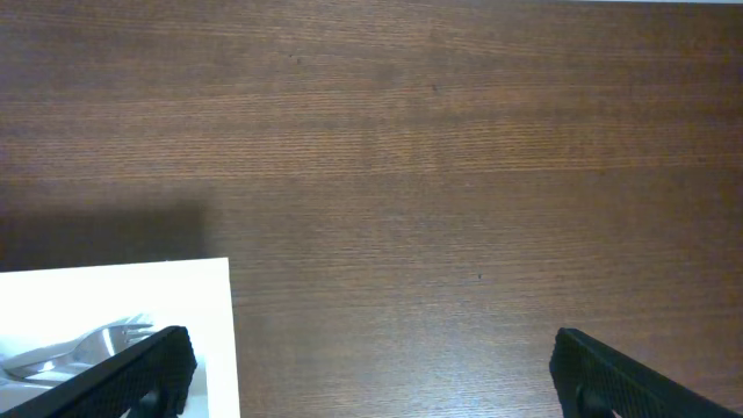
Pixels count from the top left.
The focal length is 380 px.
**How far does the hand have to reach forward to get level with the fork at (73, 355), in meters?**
Looks like 0.13m.

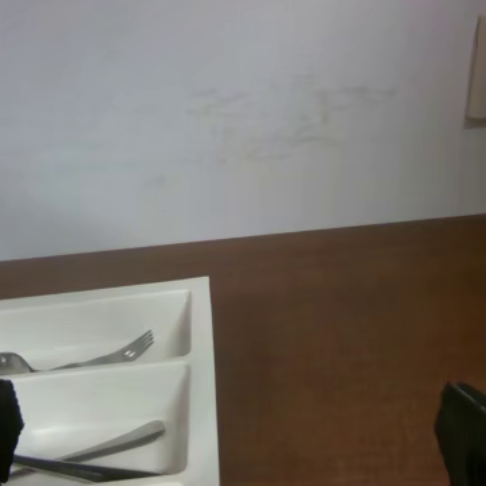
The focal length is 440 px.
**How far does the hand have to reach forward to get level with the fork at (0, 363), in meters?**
Looks like 0.24m.

